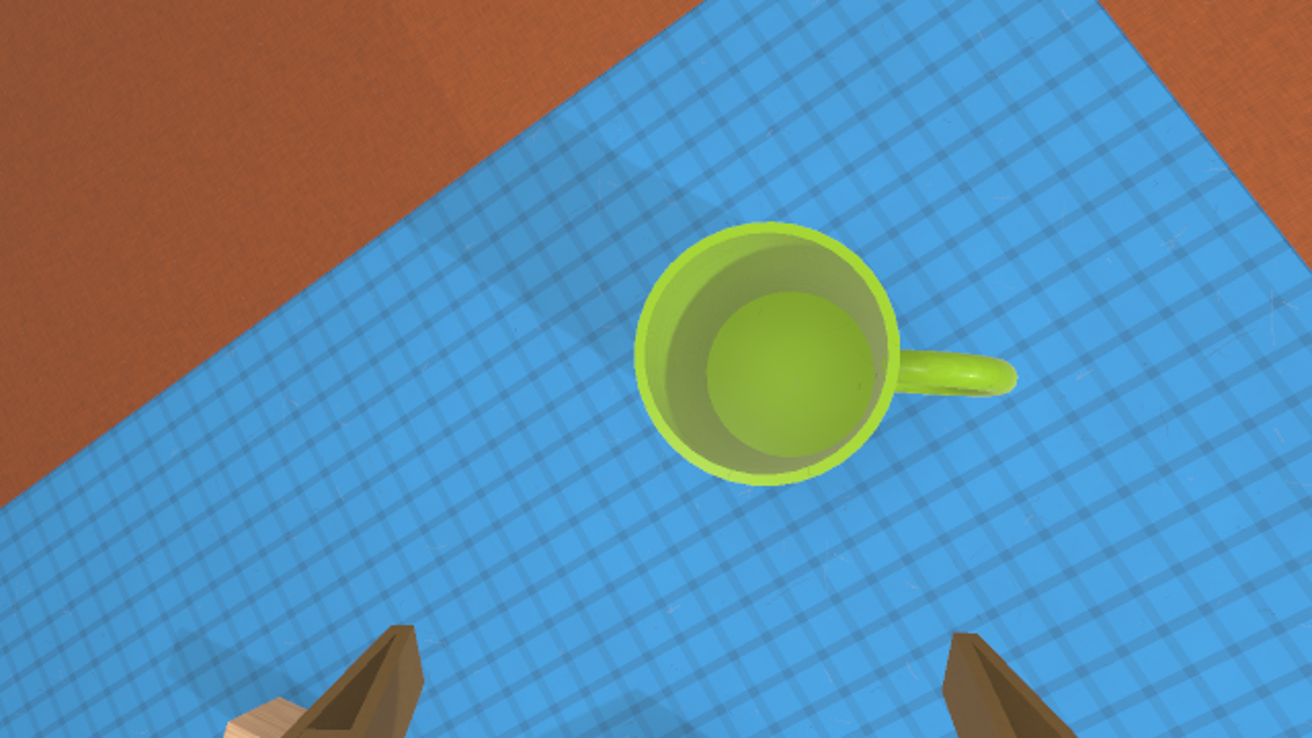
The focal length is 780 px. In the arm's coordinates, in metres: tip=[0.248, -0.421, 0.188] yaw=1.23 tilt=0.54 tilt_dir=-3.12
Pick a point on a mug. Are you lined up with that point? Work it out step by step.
Mug: at (782, 355)
Where the gripper would land: (783, 507)
Error right in the image ≈ 0.000 m
Error up in the image ≈ 0.060 m
Image right, in the arm's axes = (cos(yaw), sin(yaw)) = (cos(1.23), sin(1.23)) = (0.334, 0.942)
Image up, in the arm's axes = (-sin(yaw), cos(yaw)) = (-0.942, 0.334)
Move = error right * image right + error up * image up = 0.000 * (0.334, 0.942) + 0.060 * (-0.942, 0.334) = (-0.057, 0.020) m
New position = tip + move = (0.248, -0.421) + (-0.057, 0.020) = (0.191, -0.401) m
Length of the move = sqrt((-0.057)^2 + 0.020^2) = 0.060 m
Lined up (within 0.02 m)? 0.060 >= 0.02, so no
